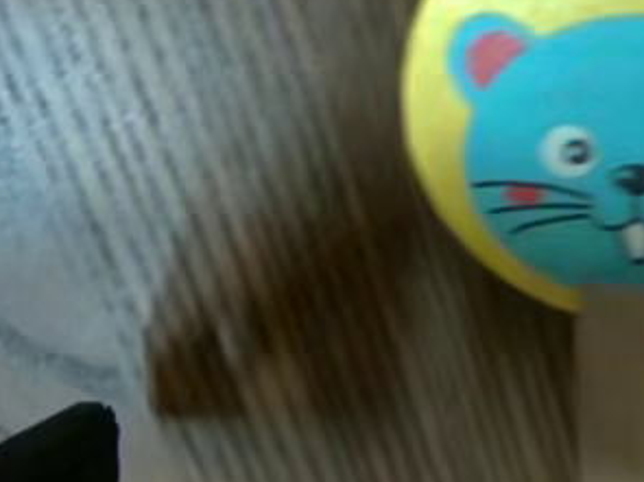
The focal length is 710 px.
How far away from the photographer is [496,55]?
0.07 meters

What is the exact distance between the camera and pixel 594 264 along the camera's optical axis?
7.8 cm

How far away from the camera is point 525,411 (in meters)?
0.10

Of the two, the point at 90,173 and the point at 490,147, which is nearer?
the point at 490,147

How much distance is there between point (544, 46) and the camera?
7.0 cm

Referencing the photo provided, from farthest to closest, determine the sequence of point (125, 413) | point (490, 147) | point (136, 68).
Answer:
point (125, 413)
point (136, 68)
point (490, 147)

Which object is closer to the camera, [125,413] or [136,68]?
[136,68]

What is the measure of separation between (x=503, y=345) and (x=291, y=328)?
3.1 cm

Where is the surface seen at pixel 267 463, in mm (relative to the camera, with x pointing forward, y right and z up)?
(117, -8, -34)

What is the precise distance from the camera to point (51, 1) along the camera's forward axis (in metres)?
0.10

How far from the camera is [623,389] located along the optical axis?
0.276 ft

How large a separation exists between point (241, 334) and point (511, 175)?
0.163 feet

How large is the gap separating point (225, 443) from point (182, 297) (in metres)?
0.03

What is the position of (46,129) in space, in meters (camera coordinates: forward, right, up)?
(0.103, -0.036, 0.015)

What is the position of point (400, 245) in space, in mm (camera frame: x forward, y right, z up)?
(99, 11, -1)

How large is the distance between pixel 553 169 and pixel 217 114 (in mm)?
46

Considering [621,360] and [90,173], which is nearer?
[621,360]

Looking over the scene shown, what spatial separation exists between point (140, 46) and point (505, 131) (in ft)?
0.16

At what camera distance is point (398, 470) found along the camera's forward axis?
113mm

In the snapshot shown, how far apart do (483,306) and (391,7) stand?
0.04 metres

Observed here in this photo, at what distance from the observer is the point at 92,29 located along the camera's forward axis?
0.10 meters

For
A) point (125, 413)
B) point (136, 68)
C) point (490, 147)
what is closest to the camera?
point (490, 147)

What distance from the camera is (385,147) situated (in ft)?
0.31
